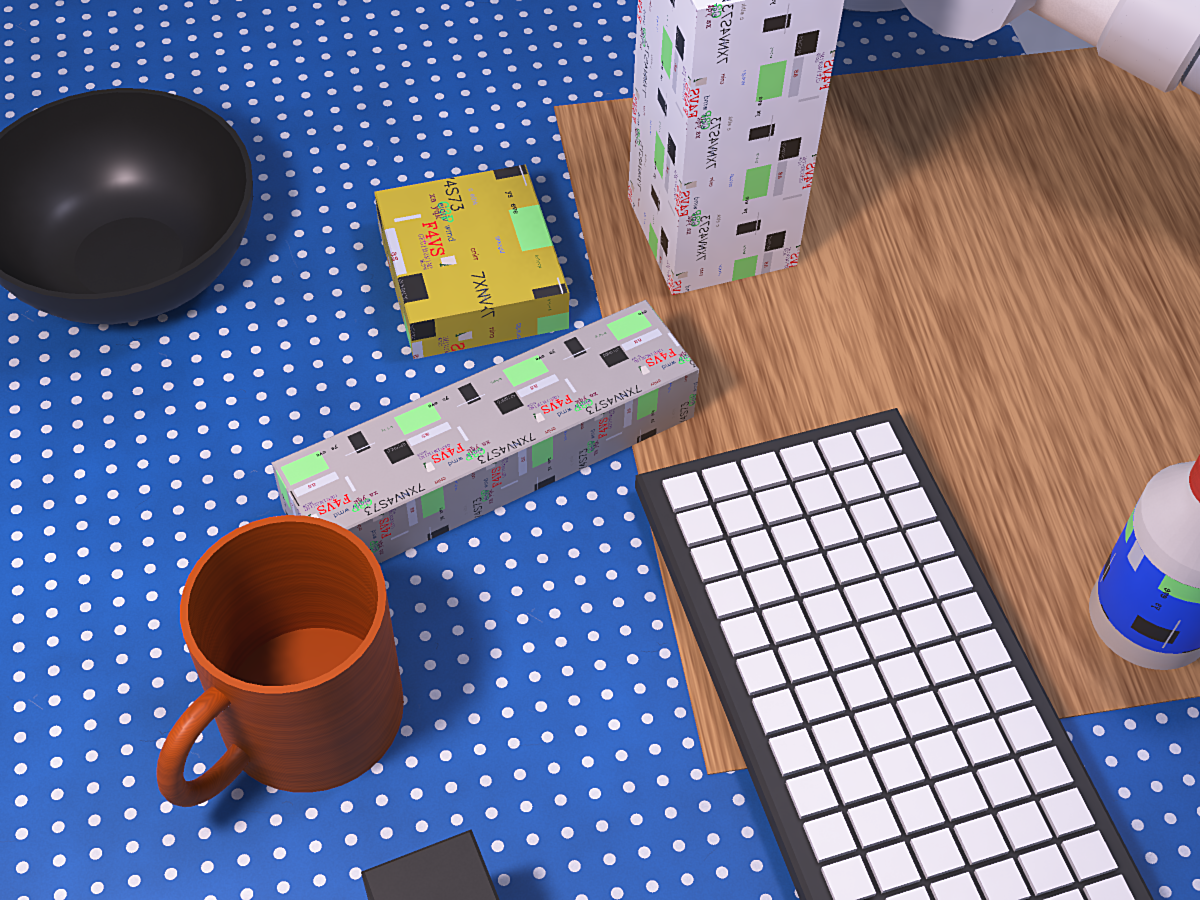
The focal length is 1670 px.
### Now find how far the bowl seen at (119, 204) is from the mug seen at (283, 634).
roughly 272 mm

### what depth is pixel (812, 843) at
roughly 660 mm

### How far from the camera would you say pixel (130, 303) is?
roughly 772 mm

